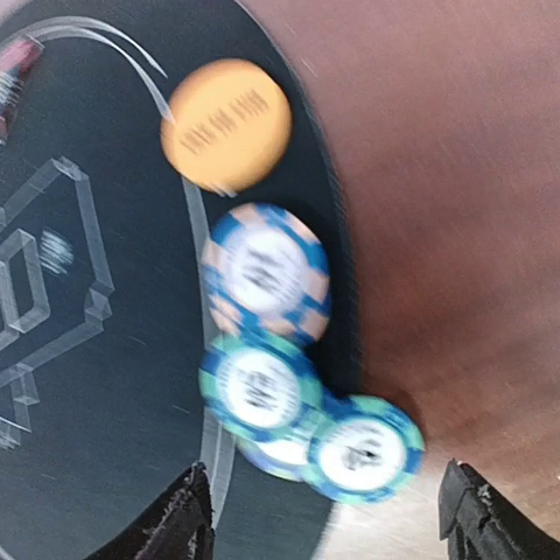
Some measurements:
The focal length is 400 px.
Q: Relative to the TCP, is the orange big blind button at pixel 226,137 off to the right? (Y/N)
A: N.
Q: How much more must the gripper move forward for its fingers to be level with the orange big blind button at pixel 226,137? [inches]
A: Around 3 inches forward.
